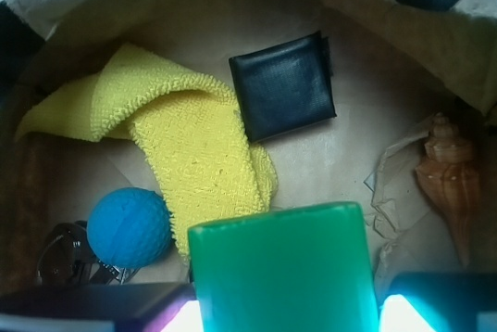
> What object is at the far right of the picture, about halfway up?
A brown spiral seashell
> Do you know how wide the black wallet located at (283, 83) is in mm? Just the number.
48
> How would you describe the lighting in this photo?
The scene is fairly dim, with bright colored glows near the bottom edge.
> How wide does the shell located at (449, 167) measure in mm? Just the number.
28
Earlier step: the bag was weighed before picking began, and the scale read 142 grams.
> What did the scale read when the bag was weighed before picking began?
142 grams
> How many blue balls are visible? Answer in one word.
One
